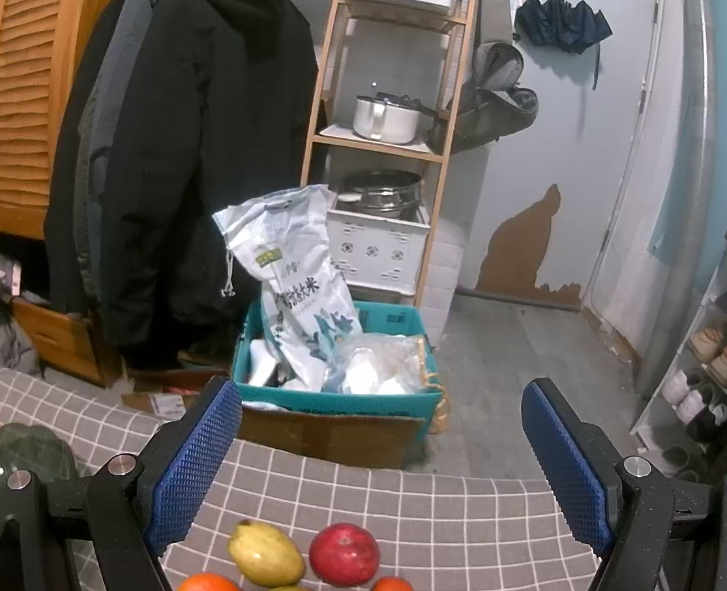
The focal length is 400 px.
front-most of the point at 404,109, the point at 651,2 = point at 404,109
depth separation the point at 540,542 to the point at 568,235 (millimeters) = 1260
the point at 361,550 depth (millimeters) = 335
